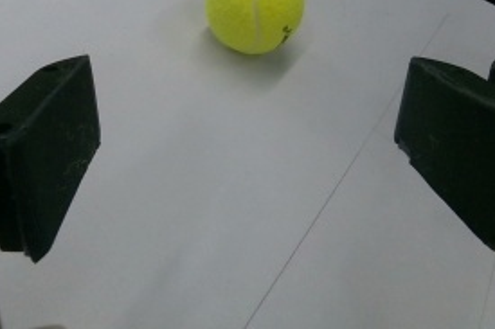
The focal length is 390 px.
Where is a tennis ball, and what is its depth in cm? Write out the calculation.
Position in the image: (252, 4)
Edge pixels: (206, 2), (303, 2)
Size in pixels = 303 − 206 = 97 px
True size ≈ 6.2 cm
Distance from the camera = focal length × true size / size in pixels = 390 × 6.2 / 97 = 24.9 cm
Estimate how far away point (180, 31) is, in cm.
28.4
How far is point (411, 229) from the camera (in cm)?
21.9
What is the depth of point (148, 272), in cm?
17.8
